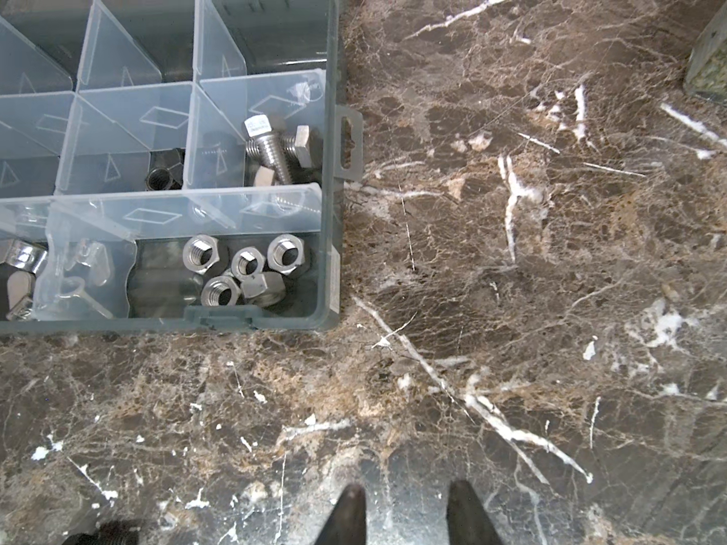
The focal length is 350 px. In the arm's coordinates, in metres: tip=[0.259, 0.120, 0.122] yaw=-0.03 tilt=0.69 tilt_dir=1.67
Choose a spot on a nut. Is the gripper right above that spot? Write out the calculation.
Nut: pixel (287, 248)
Spot straight below the gripper: (425, 439)
Gap right in the image ≈ -0.088 m
Gap up in the image ≈ 0.110 m
Image right, in the arm's axes = (cos(yaw), sin(yaw)) = (cos(-0.03), sin(-0.03)) = (1.000, -0.030)
Image up, in the arm's axes = (-sin(yaw), cos(yaw)) = (0.030, 1.000)
Move = gap right × image right + gap up × image up = -0.088 × (1.000, -0.030) + 0.110 × (0.030, 1.000) = (-0.085, 0.113) m
Goal = tip + move = (0.259, 0.120) + (-0.085, 0.113) = (0.174, 0.233) m
Length of the move = √((-0.085)² + 0.113²) = 0.141 m
Lined up (within 0.02 m)? 0.141 ≥ 0.02, so no
